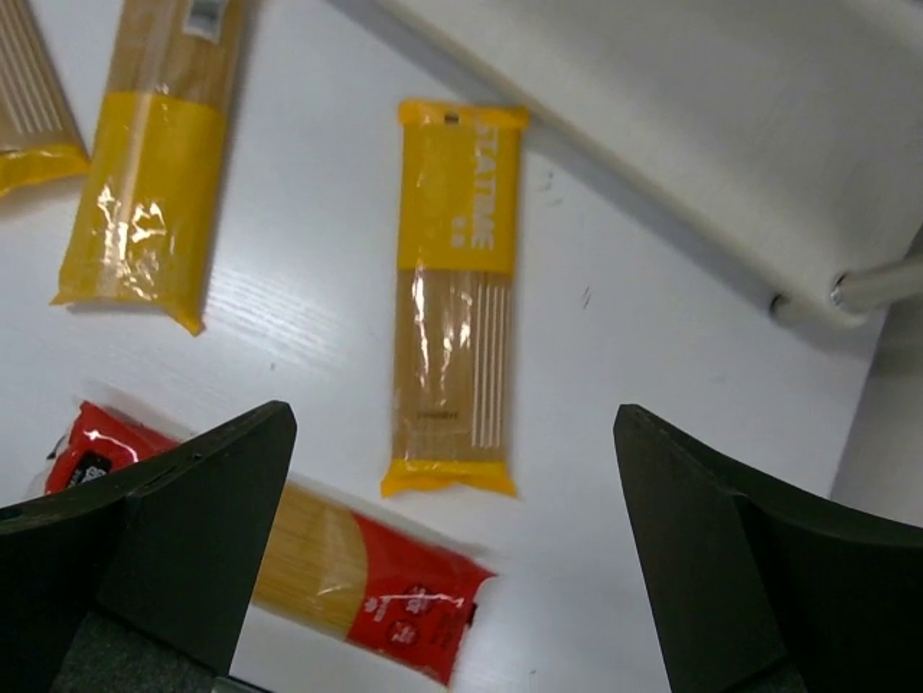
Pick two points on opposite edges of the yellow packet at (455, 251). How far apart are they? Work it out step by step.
Physical size ≈ 26.6 cm
Edges: (448, 483), (461, 105)
Apparent size = √((461 - 448)² + (483 - 105)²) = 378 px
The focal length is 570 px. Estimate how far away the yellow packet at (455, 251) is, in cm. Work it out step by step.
Depth = focal length · physical size / apparent size = 570 · 26.6 / 378 = 40.1 cm
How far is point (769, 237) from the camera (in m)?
0.375
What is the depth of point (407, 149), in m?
0.399
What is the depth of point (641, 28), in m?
0.382
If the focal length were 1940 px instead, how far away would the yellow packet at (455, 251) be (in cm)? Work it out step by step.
Depth = focal length · physical size / apparent size = 1940 · 26.6 / 378 = 136.5 cm
